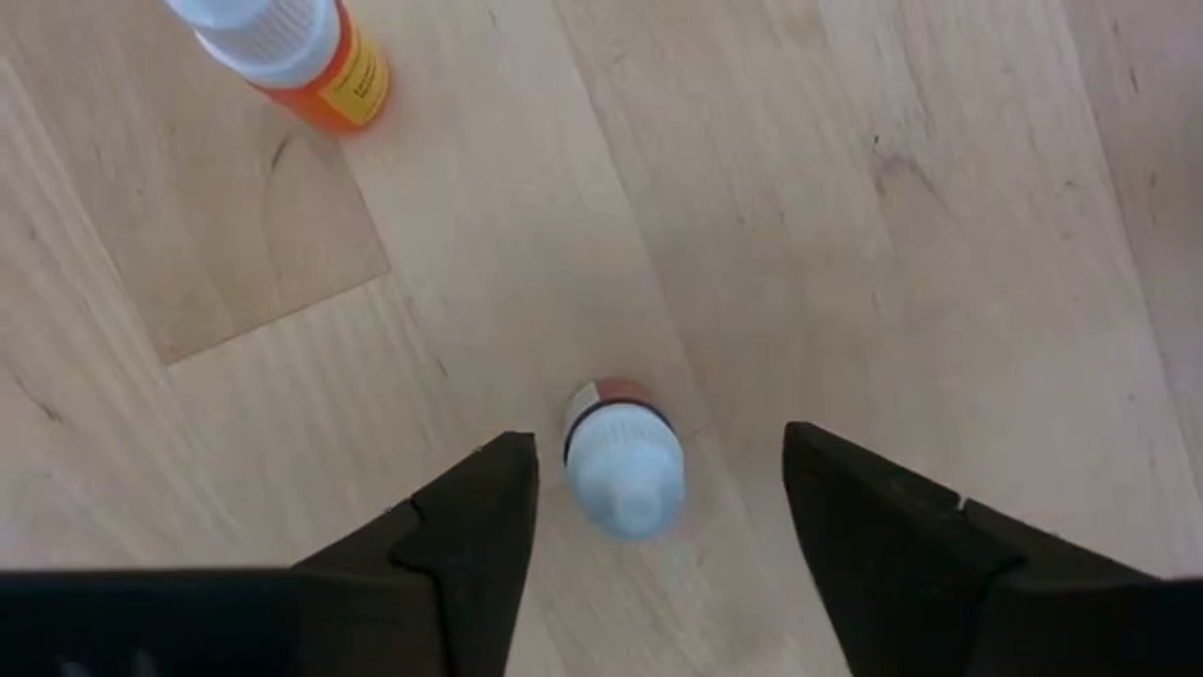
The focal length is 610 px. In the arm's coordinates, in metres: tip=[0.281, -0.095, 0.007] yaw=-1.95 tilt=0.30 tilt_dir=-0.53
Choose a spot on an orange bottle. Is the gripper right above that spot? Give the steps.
Orange bottle: pixel (282, 46)
Spot straight below the gripper: (663, 444)
Error right in the image ≈ -0.053 m
Error up in the image ≈ 0.058 m
Image right, in the arm's axes = (cos(yaw), sin(yaw)) = (cos(-1.95), sin(-1.95)) = (-0.370, -0.929)
Image up, in the arm's axes = (-sin(yaw), cos(yaw)) = (0.929, -0.370)
Move = error right × image right + error up × image up = -0.053 × (-0.370, -0.929) + 0.058 × (0.929, -0.370) = (0.073, 0.028) m
New position = tip + move = (0.281, -0.095) + (0.073, 0.028) = (0.354, -0.067) m
Length of the move = √(0.073² + 0.028²) = 0.078 m
Lined up (within 0.02 m)? 0.078 ≥ 0.02, so no
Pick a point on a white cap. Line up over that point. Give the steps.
White cap: pixel (624, 461)
Spot straight below the gripper: (663, 444)
Error right in the image ≈ -0.009 m
Error up in the image ≈ 0.004 m
Image right, in the arm's axes = (cos(yaw), sin(yaw)) = (cos(-1.95), sin(-1.95)) = (-0.370, -0.929)
Image up, in the arm's axes = (-sin(yaw), cos(yaw)) = (0.929, -0.370)
Move = error right × image right + error up × image up = -0.009 × (-0.370, -0.929) + 0.004 × (0.929, -0.370) = (0.007, 0.007) m
New position = tip + move = (0.281, -0.095) + (0.007, 0.007) = (0.288, -0.088) m
Length of the move = √(0.007² + 0.007²) = 0.010 m
Lined up already (within 0.02 m)? 0.010 < 0.02, so yes
